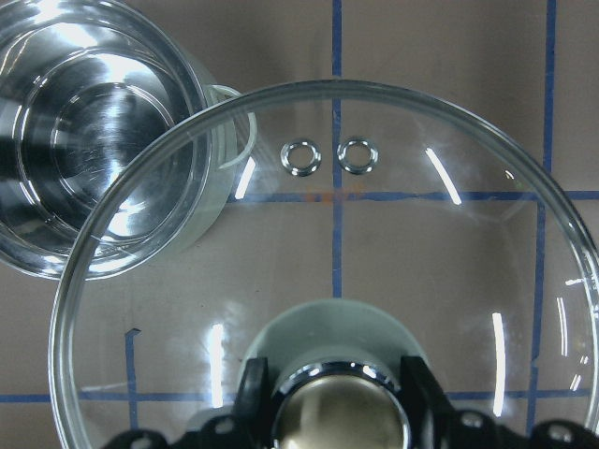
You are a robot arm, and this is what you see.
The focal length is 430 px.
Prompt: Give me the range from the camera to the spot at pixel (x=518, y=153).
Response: 18.1 centimeters.

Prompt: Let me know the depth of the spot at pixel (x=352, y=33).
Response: That's 47.3 centimeters.

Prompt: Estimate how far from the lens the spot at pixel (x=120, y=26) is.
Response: The camera is 36.4 centimeters from the spot at pixel (x=120, y=26).

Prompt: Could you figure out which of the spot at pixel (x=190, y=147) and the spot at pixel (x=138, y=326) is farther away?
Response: The spot at pixel (x=138, y=326) lies farther out.

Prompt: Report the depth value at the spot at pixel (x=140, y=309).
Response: It's roughly 50.4 centimeters from the lens.

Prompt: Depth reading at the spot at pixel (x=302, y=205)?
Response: I'd say 49.2 centimeters.

